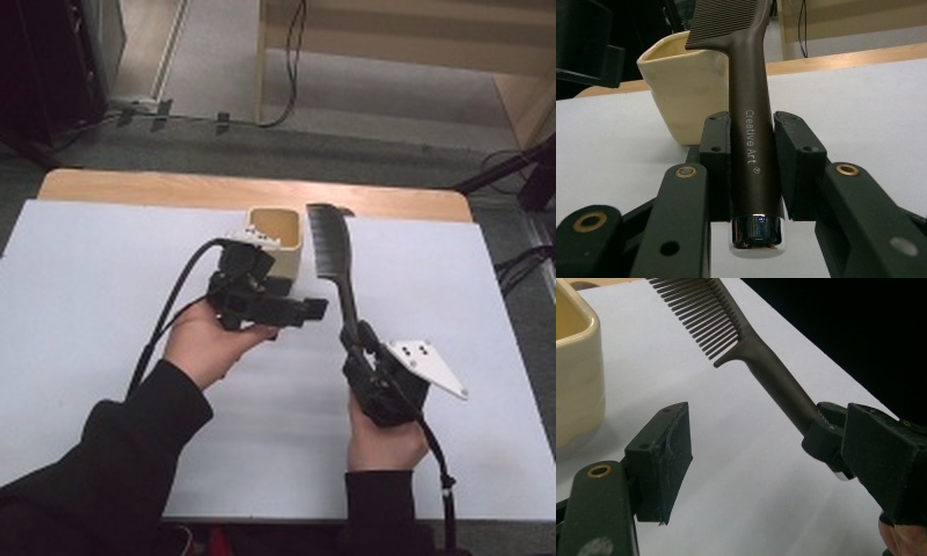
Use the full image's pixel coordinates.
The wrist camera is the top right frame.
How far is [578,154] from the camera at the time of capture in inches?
13.41

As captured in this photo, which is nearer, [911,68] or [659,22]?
[911,68]

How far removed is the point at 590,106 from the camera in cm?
48.0

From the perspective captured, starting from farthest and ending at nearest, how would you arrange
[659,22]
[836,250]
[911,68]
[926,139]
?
[659,22] → [911,68] → [926,139] → [836,250]

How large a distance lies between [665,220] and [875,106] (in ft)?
0.966

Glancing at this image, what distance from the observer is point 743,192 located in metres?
0.081

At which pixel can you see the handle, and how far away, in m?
[749, 87], 0.100 m

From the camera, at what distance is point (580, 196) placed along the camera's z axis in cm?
27.0

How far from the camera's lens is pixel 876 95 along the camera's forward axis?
11.99 inches

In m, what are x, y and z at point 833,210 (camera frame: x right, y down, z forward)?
(0.024, 0.019, 0.066)

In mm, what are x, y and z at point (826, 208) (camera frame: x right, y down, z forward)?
(24, 19, 71)

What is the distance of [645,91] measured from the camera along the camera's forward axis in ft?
1.559

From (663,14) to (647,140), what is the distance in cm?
103.8

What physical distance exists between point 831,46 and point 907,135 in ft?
4.504

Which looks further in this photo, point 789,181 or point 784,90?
point 784,90

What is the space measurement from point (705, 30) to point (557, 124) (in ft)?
1.424

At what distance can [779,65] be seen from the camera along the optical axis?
1.587 feet

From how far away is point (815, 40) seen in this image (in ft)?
4.705
